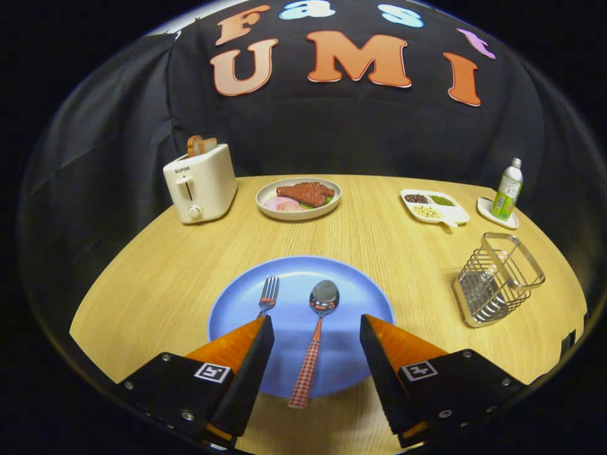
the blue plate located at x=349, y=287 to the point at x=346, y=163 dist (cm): 57.2
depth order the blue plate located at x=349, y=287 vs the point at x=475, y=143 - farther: point at x=475, y=143
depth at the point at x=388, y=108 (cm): 53.1
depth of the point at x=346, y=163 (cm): 68.8
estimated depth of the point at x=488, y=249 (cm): 15.5
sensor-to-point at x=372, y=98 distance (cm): 52.1
